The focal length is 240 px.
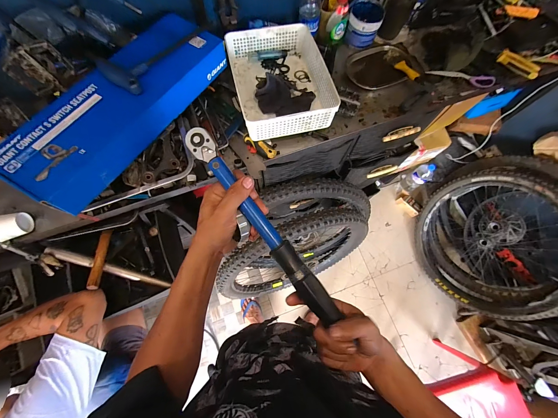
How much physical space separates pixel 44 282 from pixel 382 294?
144.1cm

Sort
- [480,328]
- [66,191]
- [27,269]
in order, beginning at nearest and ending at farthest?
[66,191]
[27,269]
[480,328]

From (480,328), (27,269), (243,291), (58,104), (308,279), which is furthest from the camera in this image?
(480,328)

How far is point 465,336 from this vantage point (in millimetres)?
1266

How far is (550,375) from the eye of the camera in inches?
40.79

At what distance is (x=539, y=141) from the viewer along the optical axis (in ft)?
3.412

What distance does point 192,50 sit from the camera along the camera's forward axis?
0.565 meters

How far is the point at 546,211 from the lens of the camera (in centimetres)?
107.2

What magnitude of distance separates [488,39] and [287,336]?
1.049 meters

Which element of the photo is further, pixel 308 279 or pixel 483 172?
pixel 483 172

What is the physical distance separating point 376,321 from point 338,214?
820 millimetres

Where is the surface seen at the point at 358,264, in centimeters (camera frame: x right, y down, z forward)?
(45.8, 31.9, 139.8)

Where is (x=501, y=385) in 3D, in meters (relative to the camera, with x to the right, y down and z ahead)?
(0.803, 0.637, 0.871)

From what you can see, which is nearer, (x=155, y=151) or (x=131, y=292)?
(x=155, y=151)

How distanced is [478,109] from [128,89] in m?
1.348

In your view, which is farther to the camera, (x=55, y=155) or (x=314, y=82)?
(x=314, y=82)

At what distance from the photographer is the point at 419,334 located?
4.237 ft

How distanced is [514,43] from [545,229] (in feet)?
2.744

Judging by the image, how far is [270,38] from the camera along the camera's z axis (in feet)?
2.321

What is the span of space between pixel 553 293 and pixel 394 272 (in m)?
0.605

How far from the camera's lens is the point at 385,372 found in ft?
1.142

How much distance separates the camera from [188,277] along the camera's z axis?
13.29 inches

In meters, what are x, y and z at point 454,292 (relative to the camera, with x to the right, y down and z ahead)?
(0.898, 0.427, 1.235)
